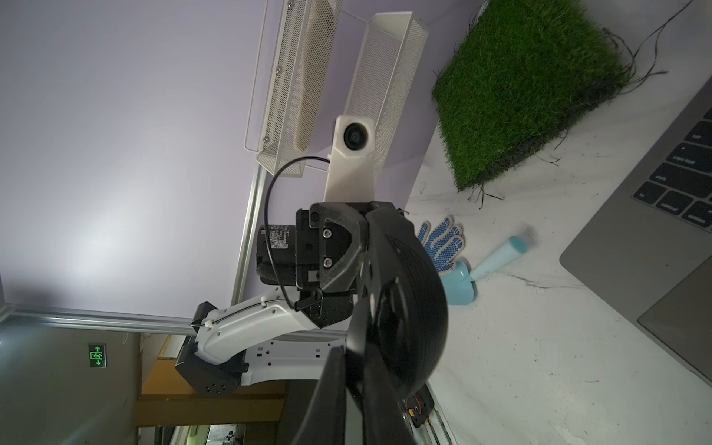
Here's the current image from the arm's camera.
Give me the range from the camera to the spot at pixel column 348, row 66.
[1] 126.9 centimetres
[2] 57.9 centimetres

[2] 57.9 centimetres

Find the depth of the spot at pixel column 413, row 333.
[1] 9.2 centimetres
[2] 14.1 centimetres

[1] 9.2 centimetres

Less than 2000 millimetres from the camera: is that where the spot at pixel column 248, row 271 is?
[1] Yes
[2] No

[1] Yes

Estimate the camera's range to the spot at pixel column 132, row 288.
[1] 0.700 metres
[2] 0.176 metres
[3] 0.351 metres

[1] 0.700 metres

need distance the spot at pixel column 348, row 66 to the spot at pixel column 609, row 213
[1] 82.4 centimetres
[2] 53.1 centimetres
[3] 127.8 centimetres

[2] 53.1 centimetres

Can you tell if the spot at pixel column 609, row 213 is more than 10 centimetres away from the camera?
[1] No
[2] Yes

[2] Yes

